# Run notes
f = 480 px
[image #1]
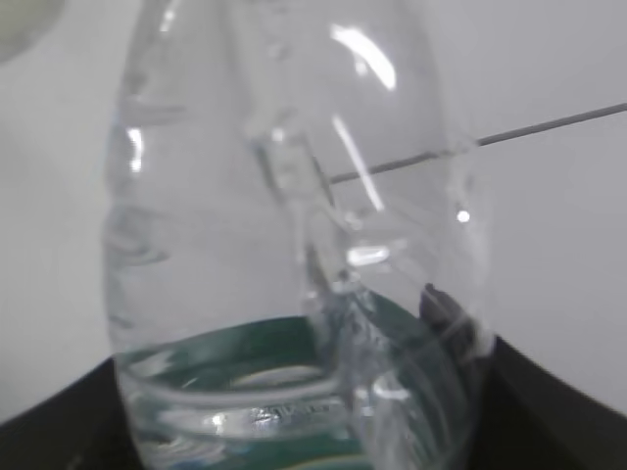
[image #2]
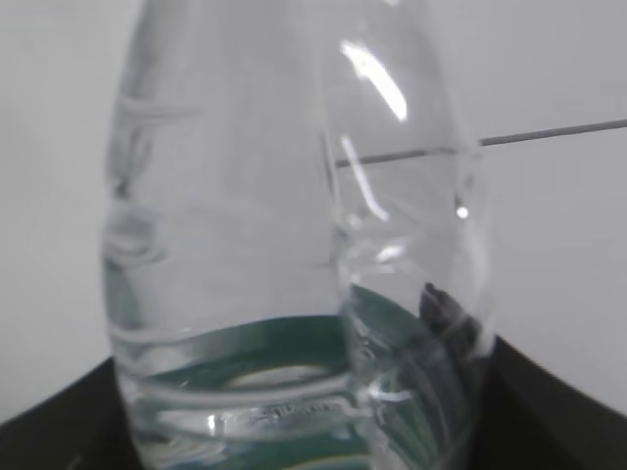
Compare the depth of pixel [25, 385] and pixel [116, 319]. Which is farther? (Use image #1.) Pixel [116, 319].
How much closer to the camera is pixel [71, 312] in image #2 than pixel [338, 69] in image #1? 4.6 cm.
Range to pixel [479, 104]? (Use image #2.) Roughly 30.0 cm.
